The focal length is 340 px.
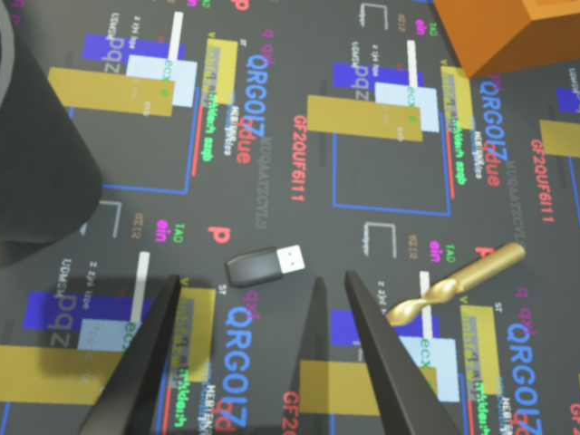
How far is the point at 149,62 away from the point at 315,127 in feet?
0.35

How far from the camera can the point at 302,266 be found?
17.6cm

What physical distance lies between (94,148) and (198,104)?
6.3cm

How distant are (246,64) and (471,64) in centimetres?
14.5

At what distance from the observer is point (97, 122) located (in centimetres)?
18.1

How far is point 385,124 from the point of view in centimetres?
21.4

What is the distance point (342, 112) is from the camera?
211mm

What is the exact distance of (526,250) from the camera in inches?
8.27

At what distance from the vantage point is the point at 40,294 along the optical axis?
0.16 meters

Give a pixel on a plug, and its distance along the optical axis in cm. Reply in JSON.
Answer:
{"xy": [263, 265], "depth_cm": 17.1}

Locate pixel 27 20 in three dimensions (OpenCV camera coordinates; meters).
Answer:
(-0.158, -0.119, 0.188)

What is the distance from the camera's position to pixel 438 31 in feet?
0.78

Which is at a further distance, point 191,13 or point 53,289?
point 191,13

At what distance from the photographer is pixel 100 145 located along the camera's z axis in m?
0.18

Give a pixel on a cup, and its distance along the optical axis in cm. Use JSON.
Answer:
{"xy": [1, 156], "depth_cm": 8.5}

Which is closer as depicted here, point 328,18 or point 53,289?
point 53,289

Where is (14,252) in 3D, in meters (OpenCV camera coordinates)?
(-0.140, 0.018, 0.158)

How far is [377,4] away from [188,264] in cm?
21.3
